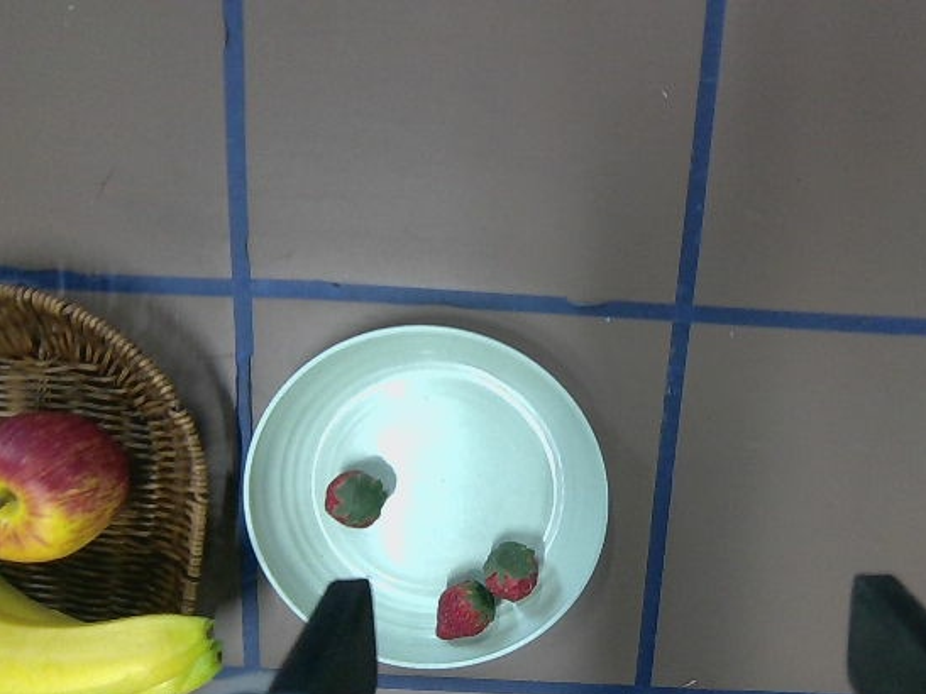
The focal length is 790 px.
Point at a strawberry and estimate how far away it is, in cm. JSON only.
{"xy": [466, 605], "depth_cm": 43.9}
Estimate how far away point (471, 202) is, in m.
0.416
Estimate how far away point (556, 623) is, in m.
0.475
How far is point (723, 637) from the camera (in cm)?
47.9
